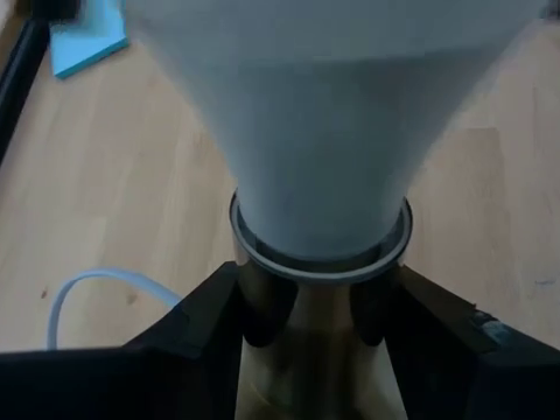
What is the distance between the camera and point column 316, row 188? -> 2.3 inches
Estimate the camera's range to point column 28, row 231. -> 11.1 inches
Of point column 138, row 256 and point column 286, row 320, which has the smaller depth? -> point column 286, row 320
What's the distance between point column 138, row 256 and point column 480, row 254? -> 8.1 inches
